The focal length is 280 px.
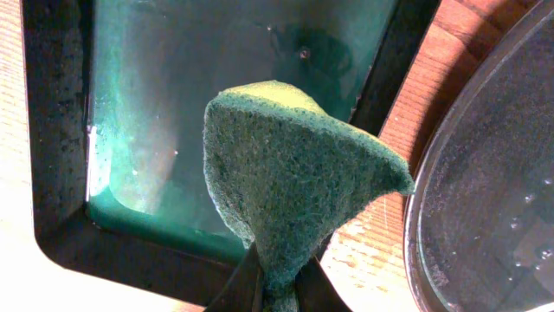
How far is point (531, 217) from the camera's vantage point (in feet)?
0.64

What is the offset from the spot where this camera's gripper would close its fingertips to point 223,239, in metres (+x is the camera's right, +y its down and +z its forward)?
(-0.043, 0.032, 0.129)

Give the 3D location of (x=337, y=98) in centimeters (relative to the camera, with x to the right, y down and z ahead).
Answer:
(3.6, -3.7, 17.8)

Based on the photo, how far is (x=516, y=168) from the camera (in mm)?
184

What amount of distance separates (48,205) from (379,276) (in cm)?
25.0

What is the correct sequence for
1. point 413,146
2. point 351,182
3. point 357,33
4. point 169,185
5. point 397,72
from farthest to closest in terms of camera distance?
1. point 169,185
2. point 413,146
3. point 357,33
4. point 397,72
5. point 351,182

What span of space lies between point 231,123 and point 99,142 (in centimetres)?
16.8

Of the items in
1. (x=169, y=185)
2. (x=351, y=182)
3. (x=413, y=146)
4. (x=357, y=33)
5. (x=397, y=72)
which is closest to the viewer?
(x=351, y=182)

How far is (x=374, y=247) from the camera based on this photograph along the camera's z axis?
0.22 meters

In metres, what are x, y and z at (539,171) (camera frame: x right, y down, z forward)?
(0.172, 0.010, 0.184)

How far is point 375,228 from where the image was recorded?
21.6 centimetres

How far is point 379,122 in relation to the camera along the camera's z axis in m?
0.15

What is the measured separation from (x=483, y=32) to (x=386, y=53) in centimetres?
6.0

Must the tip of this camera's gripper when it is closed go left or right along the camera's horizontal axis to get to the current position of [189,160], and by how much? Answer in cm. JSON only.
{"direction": "left", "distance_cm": 6.4}

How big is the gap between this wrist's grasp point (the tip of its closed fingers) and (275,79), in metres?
0.12

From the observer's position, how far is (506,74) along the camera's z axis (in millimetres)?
164

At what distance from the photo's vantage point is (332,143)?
70mm

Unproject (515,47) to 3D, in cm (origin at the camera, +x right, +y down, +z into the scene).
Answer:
(13.4, -6.2, 15.8)

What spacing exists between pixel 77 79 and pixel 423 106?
21.9 cm

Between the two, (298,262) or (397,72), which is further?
(397,72)

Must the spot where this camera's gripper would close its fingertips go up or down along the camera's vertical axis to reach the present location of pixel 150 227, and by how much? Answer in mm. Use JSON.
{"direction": "down", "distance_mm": 23}

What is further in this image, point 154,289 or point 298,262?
point 154,289

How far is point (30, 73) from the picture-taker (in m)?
0.14

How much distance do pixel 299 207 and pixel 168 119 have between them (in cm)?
14.7

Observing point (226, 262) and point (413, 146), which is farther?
point (226, 262)

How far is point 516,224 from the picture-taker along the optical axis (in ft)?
0.65

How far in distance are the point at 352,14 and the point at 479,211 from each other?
0.529ft
